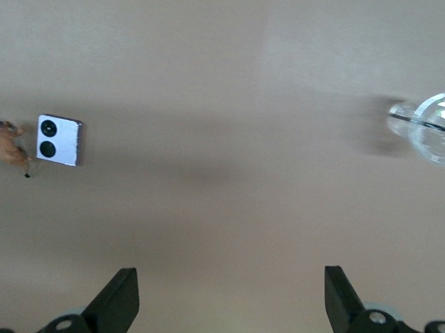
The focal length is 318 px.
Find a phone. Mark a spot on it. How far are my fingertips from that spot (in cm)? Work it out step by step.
Where the fingertips would meet: pixel (231, 272), depth ≈ 16.4 cm
Phone: pixel (59, 140), depth ≈ 58.1 cm
Ahead = object depth - fingertip depth = 58.1 - 16.4 = 41.7 cm
Right of the fingertips ≈ -34.6 cm
Down from the fingertips ≈ -9.0 cm
Distance = sqrt(ahead^2 + right^2 + down^2) = sqrt(41.7^2 + (-34.6)^2 + (-9.0)^2) = 54.9 cm
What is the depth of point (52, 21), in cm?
55.4
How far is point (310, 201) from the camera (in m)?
0.592
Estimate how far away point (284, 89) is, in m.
0.551
